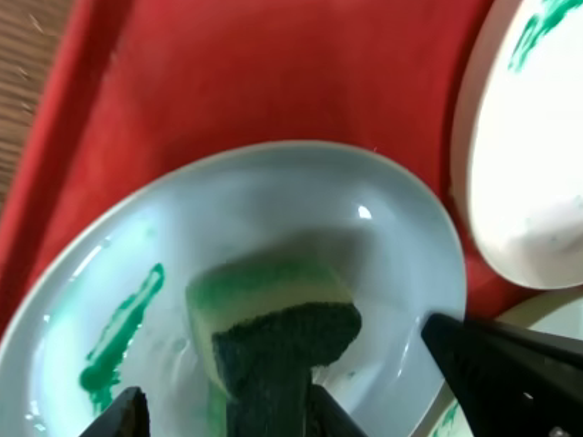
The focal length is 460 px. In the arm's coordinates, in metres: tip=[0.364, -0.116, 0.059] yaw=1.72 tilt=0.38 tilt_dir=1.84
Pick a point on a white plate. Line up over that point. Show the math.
White plate: at (309, 197)
Spot straight below the gripper: (151, 276)
Gap right in the image ≈ 0.056 m
Gap up in the image ≈ 0.021 m
Image right, in the arm's axes = (cos(yaw), sin(yaw)) = (cos(1.72), sin(1.72)) = (-0.149, 0.989)
Image up, in the arm's axes = (-sin(yaw), cos(yaw)) = (-0.989, -0.149)
Move = gap right · image right + gap up · image up = 0.056 · (-0.149, 0.989) + 0.021 · (-0.989, -0.149) = (-0.029, 0.052) m
New position = tip + move = (0.364, -0.116) + (-0.029, 0.052) = (0.335, -0.064) m
Distance to move = √((-0.029)² + 0.052²) = 0.060 m
Lined up before the move (within 0.02 m)? 0.060 ≥ 0.02, so no
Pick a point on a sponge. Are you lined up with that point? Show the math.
Sponge: at (275, 318)
Spot straight below the gripper: (151, 276)
Gap right in the image ≈ 0.031 m
Gap up in the image ≈ -0.006 m
Image right, in the arm's axes = (cos(yaw), sin(yaw)) = (cos(1.72), sin(1.72)) = (-0.149, 0.989)
Image up, in the arm's axes = (-sin(yaw), cos(yaw)) = (-0.989, -0.149)
Move = gap right · image right + gap up · image up = 0.031 · (-0.149, 0.989) + (-0.006) · (-0.989, -0.149) = (0.001, 0.032) m
New position = tip + move = (0.364, -0.116) + (0.001, 0.032) = (0.365, -0.084) m
Distance to move = √(0.001² + 0.032²) = 0.032 m
Lined up (within 0.02 m)? 0.032 ≥ 0.02, so no
